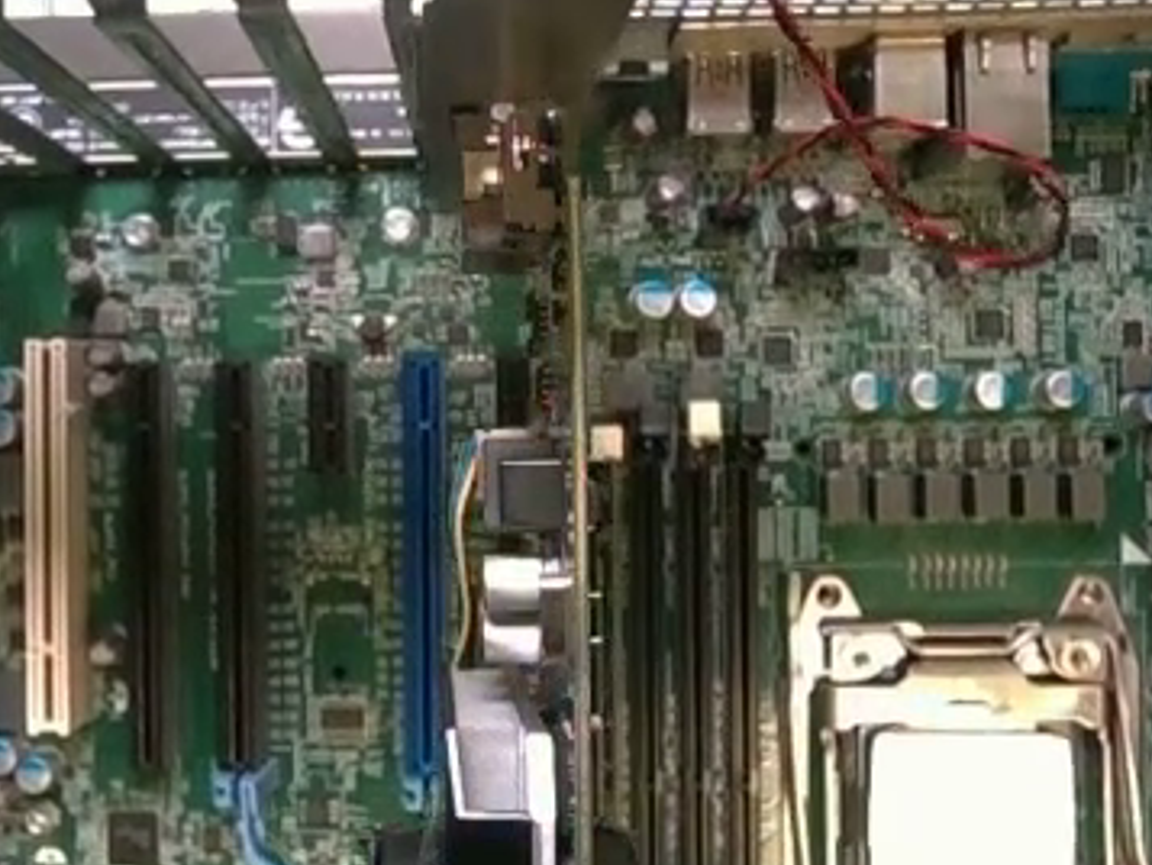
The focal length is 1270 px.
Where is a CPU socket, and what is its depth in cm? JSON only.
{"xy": [963, 756], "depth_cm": 26.9}
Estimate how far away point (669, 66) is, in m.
0.269
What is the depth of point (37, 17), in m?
0.181
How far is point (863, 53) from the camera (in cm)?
26.0
